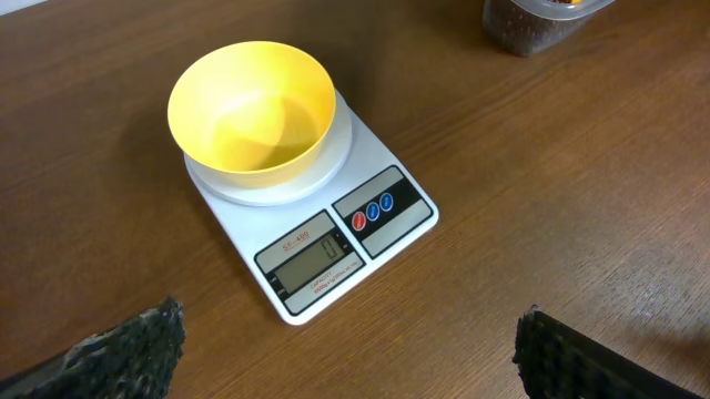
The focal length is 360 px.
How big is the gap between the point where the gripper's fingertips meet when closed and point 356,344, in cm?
19.2

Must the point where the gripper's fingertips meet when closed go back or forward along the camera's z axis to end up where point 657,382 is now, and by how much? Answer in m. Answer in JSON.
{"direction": "back", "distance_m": 0.035}

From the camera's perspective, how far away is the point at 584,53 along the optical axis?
42.3 cm

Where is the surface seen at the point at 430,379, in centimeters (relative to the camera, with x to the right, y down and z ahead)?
(5.6, 13.2, 26.3)

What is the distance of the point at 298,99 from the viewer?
0.309 metres

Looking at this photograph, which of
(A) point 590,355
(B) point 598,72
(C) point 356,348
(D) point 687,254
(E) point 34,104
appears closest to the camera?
(A) point 590,355

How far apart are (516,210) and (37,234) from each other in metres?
0.413

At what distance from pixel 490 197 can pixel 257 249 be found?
0.211 m

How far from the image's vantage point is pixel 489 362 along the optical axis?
0.270 meters

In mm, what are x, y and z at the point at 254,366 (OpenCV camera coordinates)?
(-73, 121, 261)

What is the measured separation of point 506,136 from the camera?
36.3 centimetres

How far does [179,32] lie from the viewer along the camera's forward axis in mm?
408

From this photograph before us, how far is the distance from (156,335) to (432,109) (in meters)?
0.341

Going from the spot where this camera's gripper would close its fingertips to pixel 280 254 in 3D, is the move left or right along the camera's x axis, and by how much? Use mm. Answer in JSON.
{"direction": "left", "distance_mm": 57}

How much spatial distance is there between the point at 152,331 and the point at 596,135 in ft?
1.393

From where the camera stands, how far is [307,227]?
0.286 m

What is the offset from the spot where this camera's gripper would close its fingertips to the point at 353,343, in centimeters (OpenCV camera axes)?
(-0.1, 7.4, 17.6)

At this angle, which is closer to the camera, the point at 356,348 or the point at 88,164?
the point at 356,348

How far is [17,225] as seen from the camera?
0.981ft

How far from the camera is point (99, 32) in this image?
15.84 inches

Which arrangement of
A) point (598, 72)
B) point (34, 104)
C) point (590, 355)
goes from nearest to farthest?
point (590, 355), point (34, 104), point (598, 72)

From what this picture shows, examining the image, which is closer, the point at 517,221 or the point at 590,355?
the point at 590,355

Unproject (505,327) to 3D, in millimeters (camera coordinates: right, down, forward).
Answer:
(118, 100, 282)

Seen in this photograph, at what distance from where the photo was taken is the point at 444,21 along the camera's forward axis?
1.430 feet

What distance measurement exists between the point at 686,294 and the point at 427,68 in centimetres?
31.8

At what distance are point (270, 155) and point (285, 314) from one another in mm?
124
